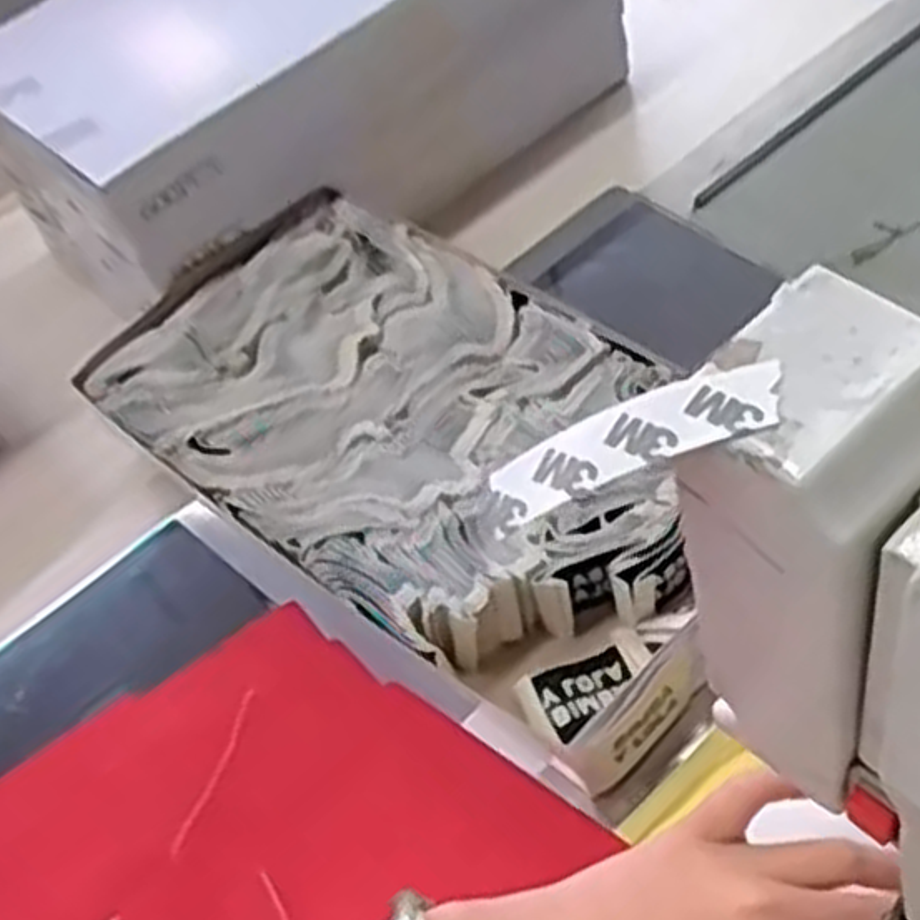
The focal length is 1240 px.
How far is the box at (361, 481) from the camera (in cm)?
52.9
